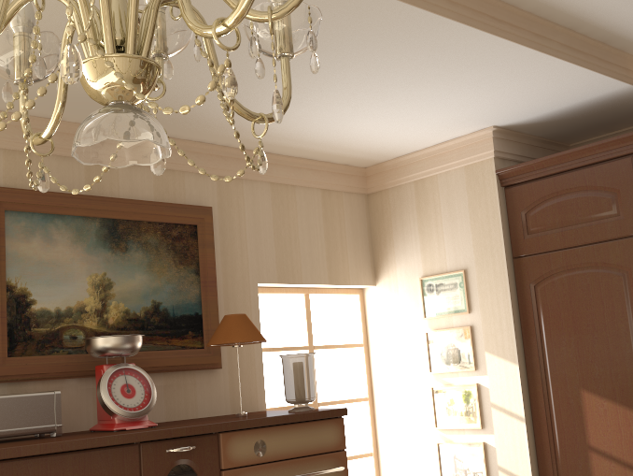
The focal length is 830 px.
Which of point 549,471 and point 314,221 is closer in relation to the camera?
point 549,471

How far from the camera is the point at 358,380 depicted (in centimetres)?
424

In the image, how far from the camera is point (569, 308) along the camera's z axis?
135 inches

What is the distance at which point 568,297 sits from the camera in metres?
3.44

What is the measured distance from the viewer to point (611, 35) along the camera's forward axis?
3001 millimetres

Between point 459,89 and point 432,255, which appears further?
point 432,255

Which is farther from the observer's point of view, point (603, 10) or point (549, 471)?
point (549, 471)

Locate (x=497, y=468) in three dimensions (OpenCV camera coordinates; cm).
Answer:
(78, 100, 360)

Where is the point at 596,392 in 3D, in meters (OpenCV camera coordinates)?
(1.12, 0.62, 3.33)

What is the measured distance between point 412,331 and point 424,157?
84 cm

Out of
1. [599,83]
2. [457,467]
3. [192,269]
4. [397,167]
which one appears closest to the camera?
[599,83]

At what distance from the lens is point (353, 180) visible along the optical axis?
4181 millimetres

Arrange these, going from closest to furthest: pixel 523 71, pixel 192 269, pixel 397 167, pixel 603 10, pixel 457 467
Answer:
pixel 603 10 → pixel 523 71 → pixel 192 269 → pixel 457 467 → pixel 397 167

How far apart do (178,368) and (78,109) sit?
42.1 inches

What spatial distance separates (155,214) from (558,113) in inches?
69.2

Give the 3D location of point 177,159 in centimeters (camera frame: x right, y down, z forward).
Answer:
(-58, -33, 347)

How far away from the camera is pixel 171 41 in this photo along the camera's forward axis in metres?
1.05

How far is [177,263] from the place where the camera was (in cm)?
338

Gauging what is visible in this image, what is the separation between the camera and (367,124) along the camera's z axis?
349cm

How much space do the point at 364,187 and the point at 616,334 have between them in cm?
148

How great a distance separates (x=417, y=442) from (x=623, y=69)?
191 cm

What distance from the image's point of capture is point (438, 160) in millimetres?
3910

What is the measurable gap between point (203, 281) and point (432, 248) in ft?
3.75
